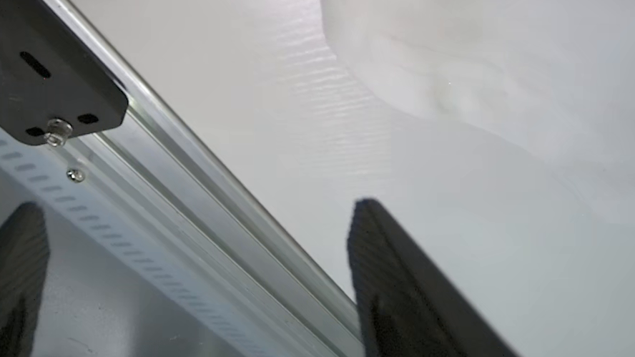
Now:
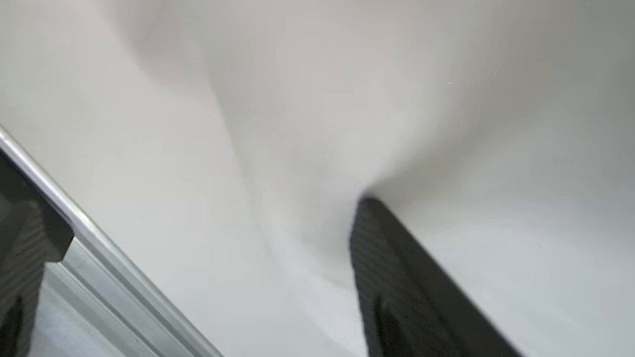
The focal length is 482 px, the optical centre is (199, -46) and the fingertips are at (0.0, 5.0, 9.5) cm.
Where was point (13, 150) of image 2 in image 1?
[75, 22]
